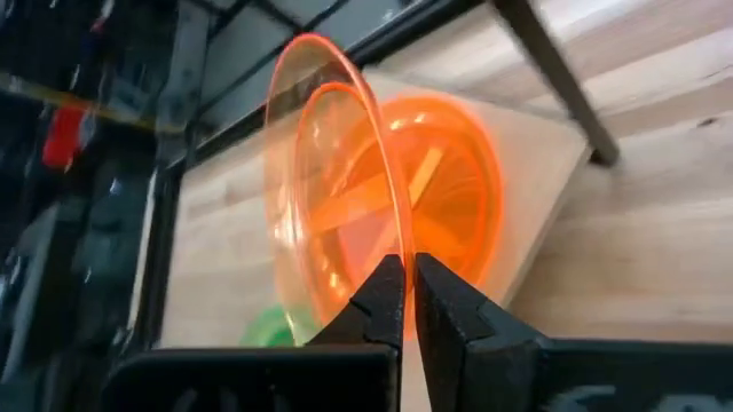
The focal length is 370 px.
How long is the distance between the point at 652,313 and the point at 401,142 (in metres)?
0.17

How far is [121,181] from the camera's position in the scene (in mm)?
3108

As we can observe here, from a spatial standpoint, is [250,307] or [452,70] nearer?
[452,70]

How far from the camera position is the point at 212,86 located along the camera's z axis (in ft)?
10.49

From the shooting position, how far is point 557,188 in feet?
0.63

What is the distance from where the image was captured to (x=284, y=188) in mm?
192

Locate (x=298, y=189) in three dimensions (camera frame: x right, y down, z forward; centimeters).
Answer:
(-3.8, -0.8, 18.8)

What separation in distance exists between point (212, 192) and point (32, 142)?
306.8 centimetres

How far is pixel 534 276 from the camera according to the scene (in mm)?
235

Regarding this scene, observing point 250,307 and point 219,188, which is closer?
point 250,307

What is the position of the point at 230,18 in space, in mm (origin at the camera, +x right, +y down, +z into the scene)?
(-1251, -1631, 3212)

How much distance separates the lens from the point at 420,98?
24.6 cm

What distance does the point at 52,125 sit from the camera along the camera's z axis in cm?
224.6

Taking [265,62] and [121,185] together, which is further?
[121,185]

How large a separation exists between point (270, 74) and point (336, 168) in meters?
2.57

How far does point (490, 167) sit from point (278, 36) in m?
2.69

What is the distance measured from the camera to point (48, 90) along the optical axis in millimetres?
1868

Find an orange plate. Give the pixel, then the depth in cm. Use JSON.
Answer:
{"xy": [463, 196], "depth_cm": 22.4}
